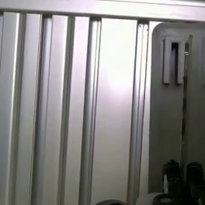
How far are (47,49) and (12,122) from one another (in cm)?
6.6

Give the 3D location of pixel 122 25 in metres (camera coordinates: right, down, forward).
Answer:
(0.016, -0.064, 0.251)

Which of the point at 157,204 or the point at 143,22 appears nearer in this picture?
the point at 157,204

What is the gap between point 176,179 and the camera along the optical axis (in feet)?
0.433

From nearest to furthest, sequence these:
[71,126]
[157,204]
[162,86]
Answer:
[157,204] → [162,86] → [71,126]

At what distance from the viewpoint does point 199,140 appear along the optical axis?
0.236 metres

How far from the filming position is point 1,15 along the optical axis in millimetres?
266

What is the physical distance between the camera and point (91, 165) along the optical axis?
260mm

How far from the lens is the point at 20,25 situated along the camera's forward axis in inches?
10.28

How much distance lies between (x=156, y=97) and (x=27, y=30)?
0.119 metres

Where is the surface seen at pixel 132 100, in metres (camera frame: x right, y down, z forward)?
(0.025, -0.002, 0.253)

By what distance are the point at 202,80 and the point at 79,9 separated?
0.379 ft

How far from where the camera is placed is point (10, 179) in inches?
10.52

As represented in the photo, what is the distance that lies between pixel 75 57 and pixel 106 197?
0.385ft

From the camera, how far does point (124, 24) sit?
250 millimetres

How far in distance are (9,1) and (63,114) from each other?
4.03 inches

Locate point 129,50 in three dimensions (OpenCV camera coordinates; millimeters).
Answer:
(22, -43, 251)

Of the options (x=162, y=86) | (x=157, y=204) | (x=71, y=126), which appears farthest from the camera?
(x=71, y=126)

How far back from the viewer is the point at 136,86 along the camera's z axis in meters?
0.253

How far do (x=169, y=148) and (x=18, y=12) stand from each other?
6.53 inches

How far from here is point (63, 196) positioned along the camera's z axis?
0.864 ft
